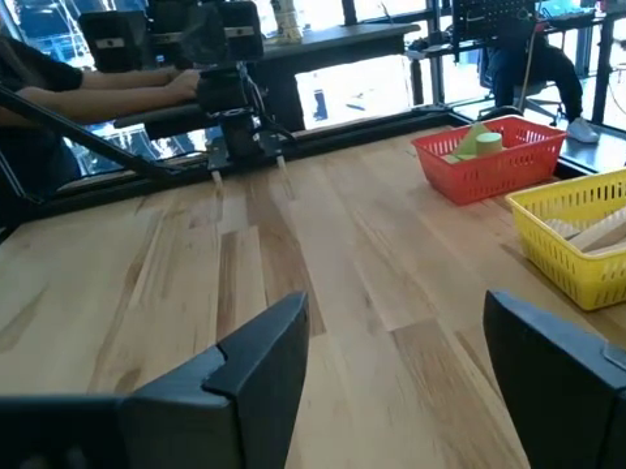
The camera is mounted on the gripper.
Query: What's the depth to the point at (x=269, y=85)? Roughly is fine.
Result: 115 cm or so.
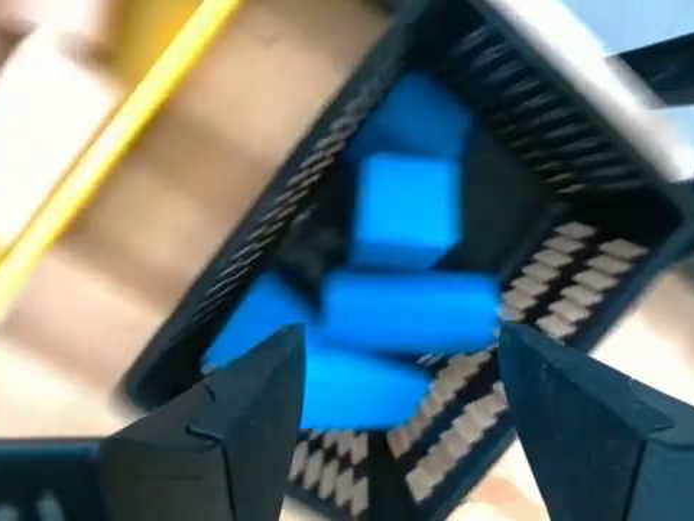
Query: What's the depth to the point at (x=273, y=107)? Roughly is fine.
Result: 17 cm or so.
